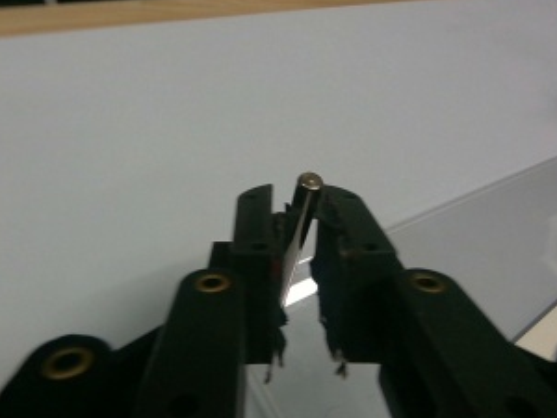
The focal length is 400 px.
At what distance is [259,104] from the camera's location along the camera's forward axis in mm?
232

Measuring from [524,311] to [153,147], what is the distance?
17.7cm

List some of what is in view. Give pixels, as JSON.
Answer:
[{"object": "thin metal pin", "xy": [309, 182]}]

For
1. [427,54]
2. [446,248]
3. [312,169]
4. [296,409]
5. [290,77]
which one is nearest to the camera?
[296,409]

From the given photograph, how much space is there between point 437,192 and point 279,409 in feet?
0.442

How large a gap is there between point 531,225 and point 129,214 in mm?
190

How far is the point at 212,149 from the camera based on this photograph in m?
0.199

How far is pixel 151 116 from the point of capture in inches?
8.23

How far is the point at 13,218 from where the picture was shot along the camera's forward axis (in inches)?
6.01

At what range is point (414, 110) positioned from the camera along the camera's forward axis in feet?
0.842

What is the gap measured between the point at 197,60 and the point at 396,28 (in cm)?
18.1

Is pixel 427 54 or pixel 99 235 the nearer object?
pixel 99 235

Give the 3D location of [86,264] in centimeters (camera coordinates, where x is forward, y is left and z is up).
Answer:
(14.5, 7.1, -2.1)

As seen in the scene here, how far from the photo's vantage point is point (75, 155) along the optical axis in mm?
180

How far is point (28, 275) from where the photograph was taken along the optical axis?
13.8cm

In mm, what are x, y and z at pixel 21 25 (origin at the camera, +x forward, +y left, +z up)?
(280, 186, 133)

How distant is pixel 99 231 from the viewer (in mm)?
156

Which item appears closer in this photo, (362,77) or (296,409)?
(296,409)
